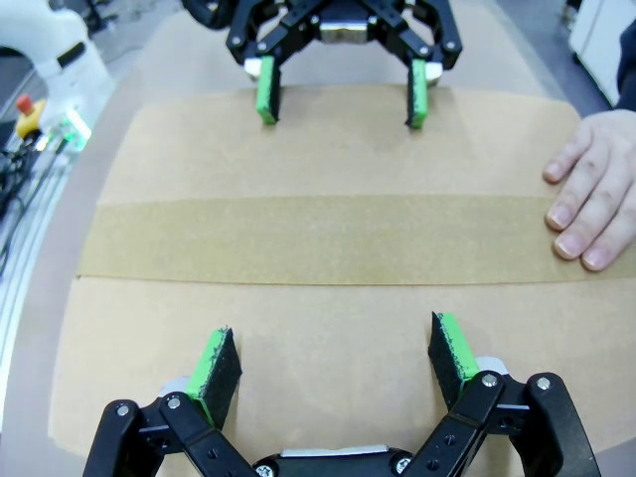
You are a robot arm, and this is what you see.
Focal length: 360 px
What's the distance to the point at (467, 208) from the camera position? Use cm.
approx. 18.2 cm
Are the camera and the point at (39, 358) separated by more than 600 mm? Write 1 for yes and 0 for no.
0
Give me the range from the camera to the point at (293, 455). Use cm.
approx. 7.9 cm
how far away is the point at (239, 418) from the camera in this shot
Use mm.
approx. 128 mm
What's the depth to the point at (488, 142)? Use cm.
approx. 20.6 cm
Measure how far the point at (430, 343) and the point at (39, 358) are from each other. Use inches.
approx. 13.2 in
